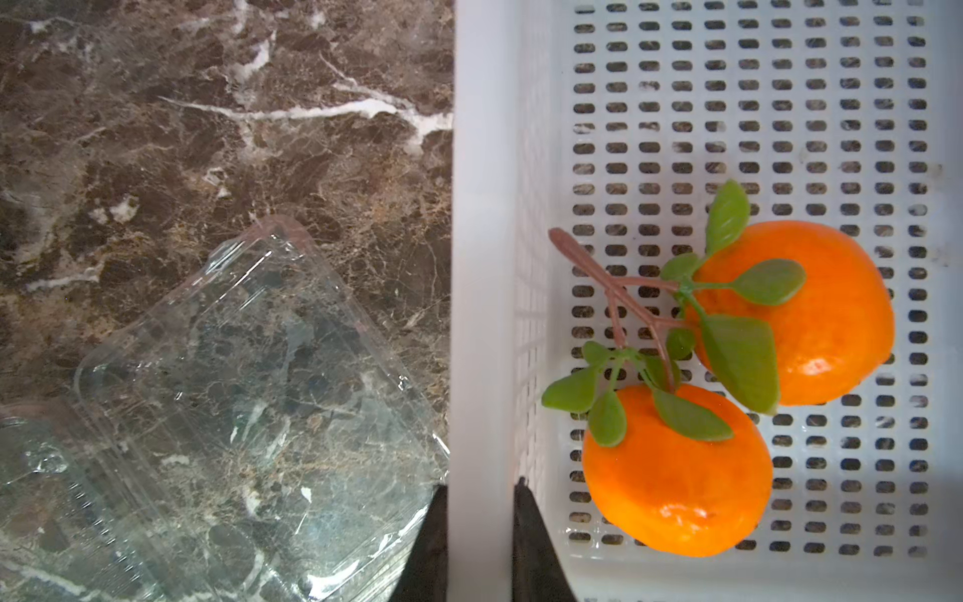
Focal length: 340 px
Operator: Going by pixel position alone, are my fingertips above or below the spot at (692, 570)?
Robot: above
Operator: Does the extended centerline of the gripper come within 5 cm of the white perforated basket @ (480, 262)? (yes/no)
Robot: no
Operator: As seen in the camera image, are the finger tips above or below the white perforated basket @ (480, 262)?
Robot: below
